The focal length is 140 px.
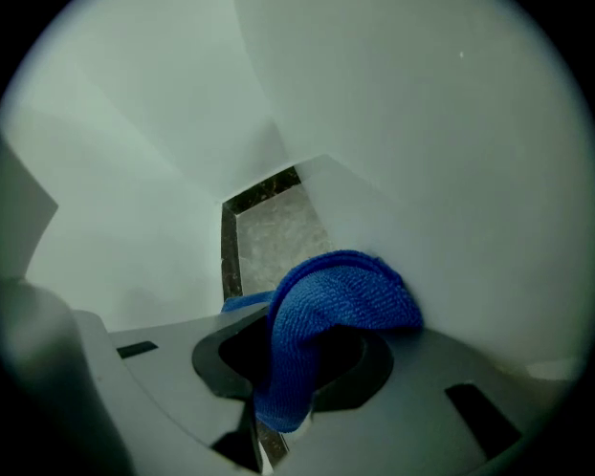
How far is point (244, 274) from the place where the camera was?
525 millimetres

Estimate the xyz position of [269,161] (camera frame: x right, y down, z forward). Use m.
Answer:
(-0.110, -0.300, 0.515)

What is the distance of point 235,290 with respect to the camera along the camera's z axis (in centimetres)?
46.2

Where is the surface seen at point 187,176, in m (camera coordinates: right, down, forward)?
(-0.419, -0.233, 0.442)

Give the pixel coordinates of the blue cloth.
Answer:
(319, 313)

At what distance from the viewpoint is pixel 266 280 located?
490 mm

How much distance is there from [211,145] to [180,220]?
0.269 meters

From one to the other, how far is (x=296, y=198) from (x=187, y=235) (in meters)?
0.441

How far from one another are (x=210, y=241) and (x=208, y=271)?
0.401 feet

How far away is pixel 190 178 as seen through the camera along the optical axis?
1.493 ft

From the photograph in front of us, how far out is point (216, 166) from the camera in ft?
1.516

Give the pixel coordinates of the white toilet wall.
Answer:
[450, 183]

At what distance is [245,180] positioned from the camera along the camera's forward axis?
551 millimetres

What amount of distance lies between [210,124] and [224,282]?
0.507m

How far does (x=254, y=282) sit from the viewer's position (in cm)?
49.9

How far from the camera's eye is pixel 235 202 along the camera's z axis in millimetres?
625

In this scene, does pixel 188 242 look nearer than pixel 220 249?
Yes

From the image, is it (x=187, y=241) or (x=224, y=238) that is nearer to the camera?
(x=187, y=241)

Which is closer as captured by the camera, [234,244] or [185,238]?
[185,238]
